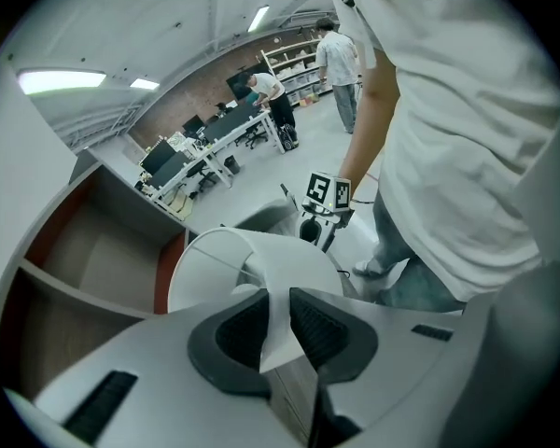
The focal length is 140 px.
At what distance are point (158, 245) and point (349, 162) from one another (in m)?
0.595

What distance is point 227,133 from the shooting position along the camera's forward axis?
73.29 inches

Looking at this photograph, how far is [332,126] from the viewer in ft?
8.115

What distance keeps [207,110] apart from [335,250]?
516.1 cm

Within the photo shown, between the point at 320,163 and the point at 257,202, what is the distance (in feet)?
3.674

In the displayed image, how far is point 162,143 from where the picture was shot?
157.0cm

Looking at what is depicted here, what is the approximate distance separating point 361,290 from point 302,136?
112.11 inches

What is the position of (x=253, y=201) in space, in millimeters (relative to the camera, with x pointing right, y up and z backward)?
(-406, 351, -2113)

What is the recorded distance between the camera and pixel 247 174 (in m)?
2.590

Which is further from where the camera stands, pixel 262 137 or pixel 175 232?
pixel 262 137

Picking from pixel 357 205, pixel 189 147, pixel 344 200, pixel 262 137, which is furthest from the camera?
pixel 262 137

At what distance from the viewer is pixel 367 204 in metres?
1.327

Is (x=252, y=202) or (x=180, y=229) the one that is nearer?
(x=180, y=229)

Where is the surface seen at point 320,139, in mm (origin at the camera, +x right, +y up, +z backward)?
(763, 1571, -2349)

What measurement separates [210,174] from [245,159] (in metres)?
0.888

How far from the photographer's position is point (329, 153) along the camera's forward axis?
6.742 ft

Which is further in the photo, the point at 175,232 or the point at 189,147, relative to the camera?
the point at 189,147

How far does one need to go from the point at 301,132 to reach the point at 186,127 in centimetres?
354.0

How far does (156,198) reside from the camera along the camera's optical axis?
2.025 m

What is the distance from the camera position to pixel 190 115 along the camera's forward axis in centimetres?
326.7

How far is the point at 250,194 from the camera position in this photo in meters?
2.222

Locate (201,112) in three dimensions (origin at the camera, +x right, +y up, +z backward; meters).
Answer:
(-2.435, 3.495, -3.343)

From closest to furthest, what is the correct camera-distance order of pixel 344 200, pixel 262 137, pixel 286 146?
1. pixel 344 200
2. pixel 286 146
3. pixel 262 137
